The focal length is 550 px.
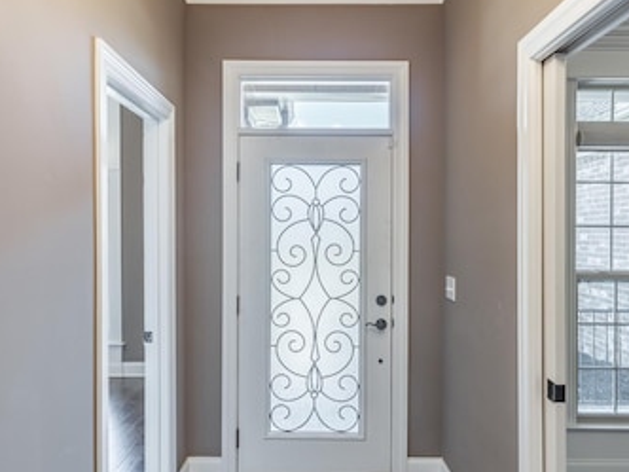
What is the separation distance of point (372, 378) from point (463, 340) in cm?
71

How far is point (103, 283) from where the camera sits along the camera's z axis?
6.41 feet

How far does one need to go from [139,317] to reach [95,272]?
474 centimetres

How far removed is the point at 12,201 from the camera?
140 cm

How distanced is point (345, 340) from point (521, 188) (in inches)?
64.8

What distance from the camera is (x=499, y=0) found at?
2.39m

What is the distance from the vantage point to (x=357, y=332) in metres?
3.37

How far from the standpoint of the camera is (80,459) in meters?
1.75

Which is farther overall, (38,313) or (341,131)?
(341,131)

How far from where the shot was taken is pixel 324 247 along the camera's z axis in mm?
3393

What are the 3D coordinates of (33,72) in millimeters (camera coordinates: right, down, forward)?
(-753, -432, 1524)

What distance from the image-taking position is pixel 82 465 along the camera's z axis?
5.79 ft

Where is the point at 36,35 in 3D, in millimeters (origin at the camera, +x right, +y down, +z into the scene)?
(-753, -540, 1551)

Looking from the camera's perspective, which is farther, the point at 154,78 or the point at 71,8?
the point at 154,78

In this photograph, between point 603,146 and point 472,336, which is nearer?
point 472,336

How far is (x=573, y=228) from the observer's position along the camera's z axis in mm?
3411

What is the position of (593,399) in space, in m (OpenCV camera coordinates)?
(1.75, 1.02, 3.39)

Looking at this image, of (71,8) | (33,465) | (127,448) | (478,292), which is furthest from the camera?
(127,448)

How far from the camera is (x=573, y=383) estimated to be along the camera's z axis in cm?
338

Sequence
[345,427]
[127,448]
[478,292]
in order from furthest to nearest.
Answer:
1. [127,448]
2. [345,427]
3. [478,292]

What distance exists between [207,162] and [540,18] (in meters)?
2.05

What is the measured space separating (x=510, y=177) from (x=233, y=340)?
190 centimetres

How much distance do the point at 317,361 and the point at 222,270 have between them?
804mm
